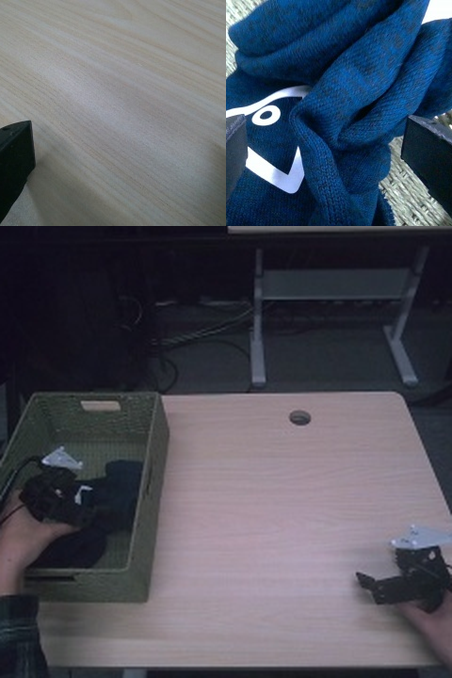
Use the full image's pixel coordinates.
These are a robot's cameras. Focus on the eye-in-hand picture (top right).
The image puts the point at [353, 71] at a depth of 107 mm.
The image puts the blue knit garment @ [352, 108] at a depth of 109 mm.
The image puts the point at [375, 60] at a depth of 105 mm.
The image puts the point at [443, 33] at a depth of 107 mm.
The image puts the point at [443, 84] at a depth of 113 mm.
The image puts the point at [344, 114] at a depth of 109 mm.
Measured from the camera, the point at [411, 96] is 109 mm away.
The camera is separated from the point at [252, 193] by 122 mm.
